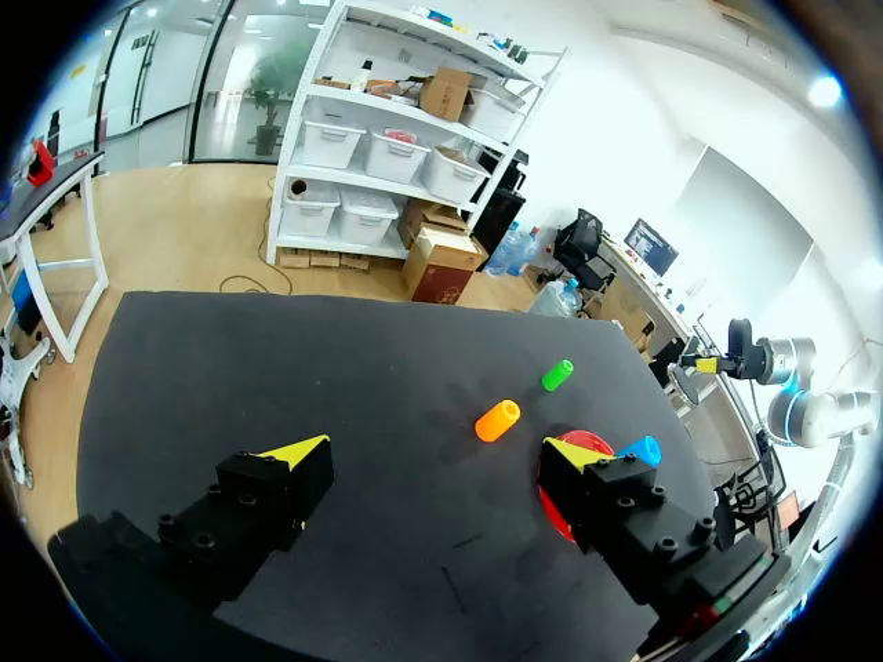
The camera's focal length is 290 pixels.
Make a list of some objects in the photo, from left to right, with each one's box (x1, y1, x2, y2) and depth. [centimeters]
white metal shelf: [277, 218, 408, 259]; 170.7 cm
white plastic storage bin: [280, 181, 341, 236]; 134.7 cm
white metal shelf: [284, 148, 476, 211]; 126.5 cm
white plastic storage bin: [304, 119, 366, 168]; 112.7 cm
white metal shelf: [306, 84, 506, 152]; 98.2 cm
cardboard box: [310, 250, 341, 268]; 147.4 cm
white plastic storage bin: [341, 189, 399, 245]; 147.3 cm
white plastic storage bin: [366, 130, 429, 183]; 129.7 cm
cardboard box: [397, 199, 468, 248]; 167.8 cm
cardboard box: [401, 228, 487, 305]; 163.5 cm
cardboard box: [419, 68, 472, 121]; 113.3 cm
white plastic storage bin: [424, 146, 490, 204]; 142.6 cm
white plastic storage bin: [461, 88, 520, 142]; 127.3 cm
orange plastic cup: [475, 400, 520, 443]; 31.4 cm
large plastic water bottle: [484, 221, 520, 276]; 238.2 cm
large plastic water bottle: [506, 226, 539, 276]; 241.5 cm
large plastic water bottle: [528, 279, 582, 317]; 193.3 cm
black office chair: [538, 210, 615, 291]; 245.2 cm
computer monitor: [625, 219, 677, 277]; 239.0 cm

